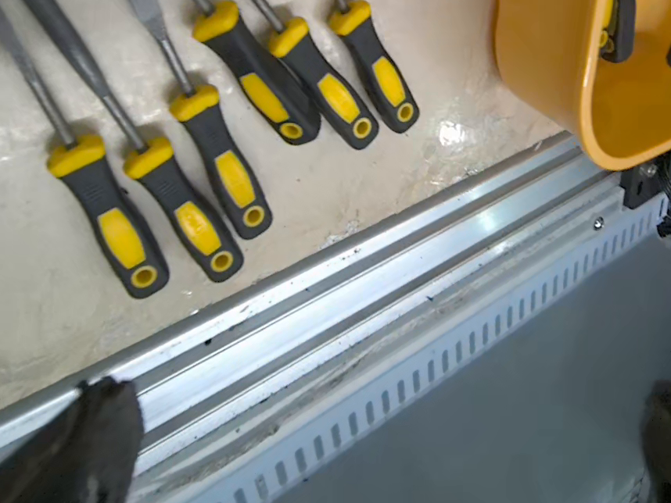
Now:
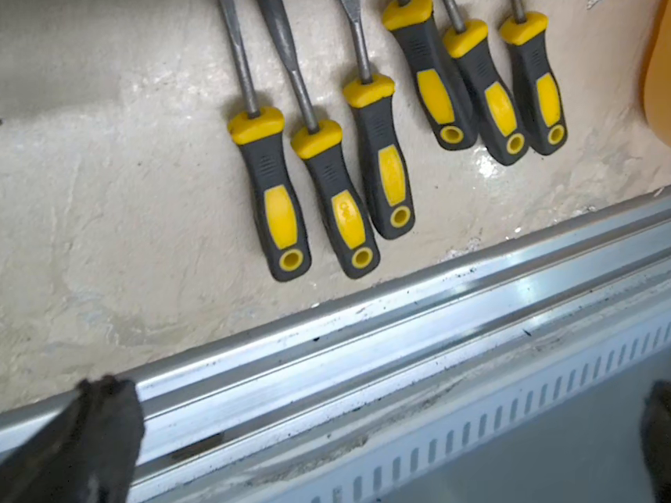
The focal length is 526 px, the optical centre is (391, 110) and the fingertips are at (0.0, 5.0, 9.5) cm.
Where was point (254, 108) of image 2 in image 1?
[70, 139]
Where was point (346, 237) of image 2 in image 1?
[198, 245]
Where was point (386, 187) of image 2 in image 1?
[231, 190]
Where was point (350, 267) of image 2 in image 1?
[212, 272]
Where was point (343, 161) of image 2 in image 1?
[182, 173]
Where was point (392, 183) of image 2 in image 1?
[236, 186]
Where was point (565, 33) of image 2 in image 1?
[401, 14]
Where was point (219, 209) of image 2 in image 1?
[62, 240]
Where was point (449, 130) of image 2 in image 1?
[287, 126]
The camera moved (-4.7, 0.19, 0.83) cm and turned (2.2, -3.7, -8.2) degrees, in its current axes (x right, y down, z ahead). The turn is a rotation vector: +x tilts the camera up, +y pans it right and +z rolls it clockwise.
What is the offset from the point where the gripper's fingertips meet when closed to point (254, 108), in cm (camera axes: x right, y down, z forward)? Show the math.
Match in image 1: (70, 139)
Lens distortion: small
Corrected for the turn = (70, 139) rotated by (-2.2, 3.7, 8.2) degrees = (112, 116)
Parallax in x = 112 - 254 = -142 px
Pixels from centre = 112 - 391 = -279 px
Depth = (focal length * move right - pixels from centre * move ahead) / parallax = (526 * (-4.7) - (-279) * 0.83) / (-142) = (-2472.2 - (-231.57)) / (-142) = -2240.63 / (-142) = 15.8 cm
Right of the camera = (x - centre x) * depth / focal length = (254 - 391) * 15.8 / 526 = -4.1 cm
Down from the camera = (y - centre y) * depth / focal length = (108 - 110) * 15.8 / 526 = -0.1 cm
Offset = (right, down, depth) - fingertips = (-4.1, -0.1, 15.8) - (0.0, 5.0, 9.5) = (-4.1, -5.1, 6.3) cm
Would closing now pinch that exact spot? no
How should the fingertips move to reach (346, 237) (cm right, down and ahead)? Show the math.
Match in image 1: (198, 245)
Lens distortion: small
Corrected for the turn = (198, 245) rotated by (-2.2, 3.7, 8.2) degrees = (216, 237)
Parallax in x = 216 - 346 = -130 px
Pixels from centre = 216 - 391 = -175 px
Depth = (focal length * move right - pixels from centre * move ahead) / parallax = (526 * (-4.7) - (-175) * 0.83) / (-130) = (-2472.2 - (-145.25)) / (-130) = -2326.95 / (-130) = 17.9 cm
Right of the camera ≈ -1.6 cm
Down from the camera ≈ 4.0 cm
Offset = (right, down, depth) - fingertips = (-1.6, 4.0, 17.9) - (0.0, 5.0, 9.5) = (-1.6, -1.0, 8.4) cm
Would closing now pinch that exact spot? no
